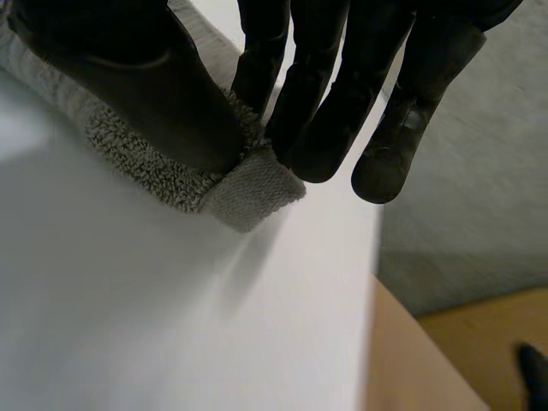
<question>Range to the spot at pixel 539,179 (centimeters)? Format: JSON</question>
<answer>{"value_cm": 62.0}</answer>
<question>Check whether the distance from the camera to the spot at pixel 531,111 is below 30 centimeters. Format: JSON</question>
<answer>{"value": false}</answer>
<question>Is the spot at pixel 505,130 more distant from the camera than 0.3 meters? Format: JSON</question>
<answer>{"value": true}</answer>
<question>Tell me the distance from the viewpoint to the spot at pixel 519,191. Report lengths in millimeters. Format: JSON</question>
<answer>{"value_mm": 645}</answer>
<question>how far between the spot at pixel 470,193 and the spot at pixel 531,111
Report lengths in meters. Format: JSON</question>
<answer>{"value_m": 0.184}</answer>
